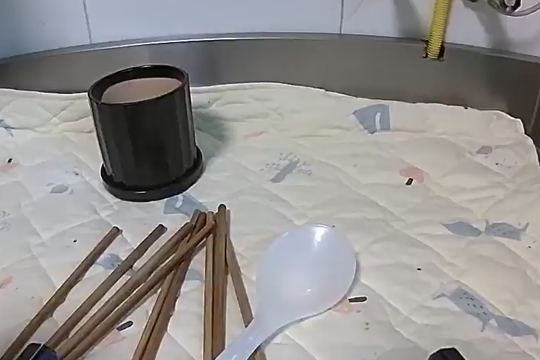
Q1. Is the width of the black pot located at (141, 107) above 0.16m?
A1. Nope

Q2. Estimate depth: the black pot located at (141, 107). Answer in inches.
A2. 14.8in

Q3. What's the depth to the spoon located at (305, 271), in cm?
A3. 35.1cm

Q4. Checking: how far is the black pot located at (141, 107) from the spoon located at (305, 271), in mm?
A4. 206mm

